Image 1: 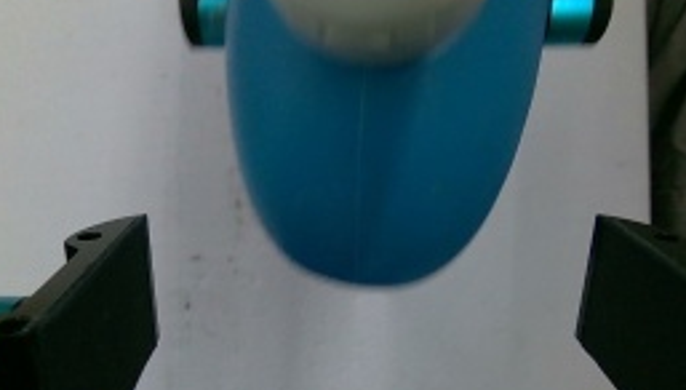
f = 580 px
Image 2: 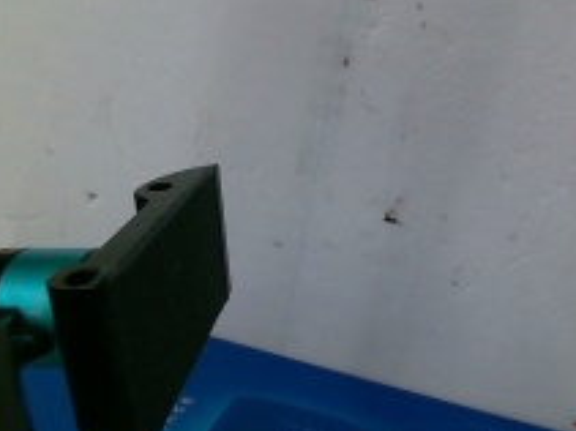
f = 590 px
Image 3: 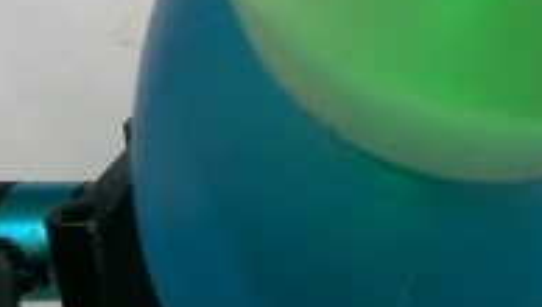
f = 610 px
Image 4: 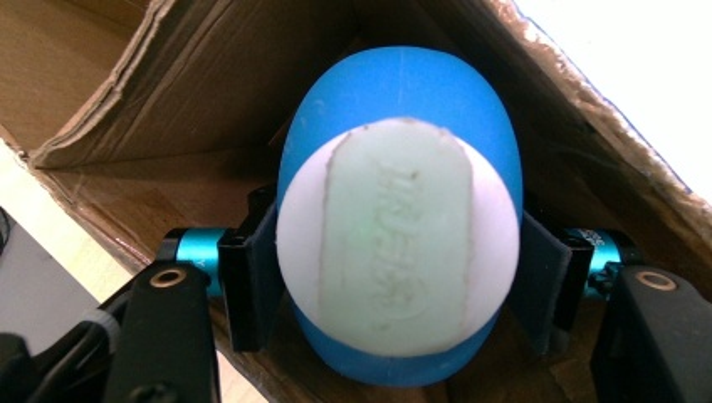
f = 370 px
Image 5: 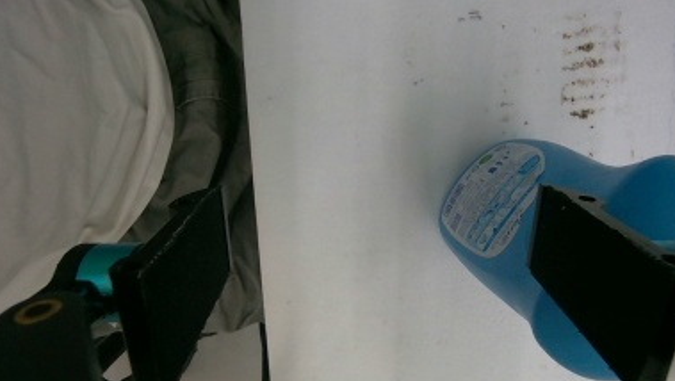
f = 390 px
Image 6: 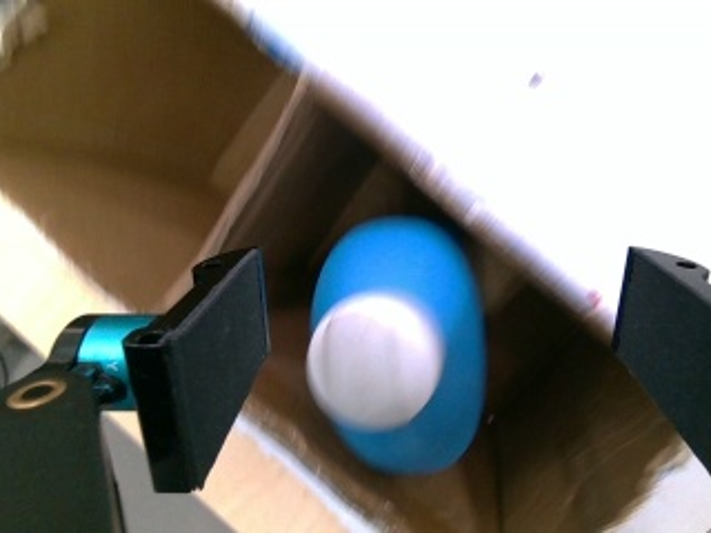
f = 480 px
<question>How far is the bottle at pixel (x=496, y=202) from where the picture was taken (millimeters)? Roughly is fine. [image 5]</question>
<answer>Approximately 202 mm.</answer>
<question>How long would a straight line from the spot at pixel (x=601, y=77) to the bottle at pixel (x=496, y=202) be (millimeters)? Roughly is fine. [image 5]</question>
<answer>My estimate is 149 mm.</answer>
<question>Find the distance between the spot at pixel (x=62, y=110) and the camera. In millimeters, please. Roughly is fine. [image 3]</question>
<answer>About 229 mm from the camera.</answer>
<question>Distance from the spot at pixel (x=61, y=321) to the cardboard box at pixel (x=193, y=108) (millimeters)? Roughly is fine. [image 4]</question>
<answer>Around 1353 mm, point to point.</answer>
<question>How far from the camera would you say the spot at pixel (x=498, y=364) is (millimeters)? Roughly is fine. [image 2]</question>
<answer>About 272 mm from the camera.</answer>
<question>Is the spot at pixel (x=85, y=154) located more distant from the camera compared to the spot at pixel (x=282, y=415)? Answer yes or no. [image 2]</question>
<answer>yes</answer>
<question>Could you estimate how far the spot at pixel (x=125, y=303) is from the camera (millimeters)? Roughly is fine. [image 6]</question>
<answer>Maybe 177 mm.</answer>
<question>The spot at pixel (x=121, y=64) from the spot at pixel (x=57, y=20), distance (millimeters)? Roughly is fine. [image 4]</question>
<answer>Looks like 107 mm.</answer>
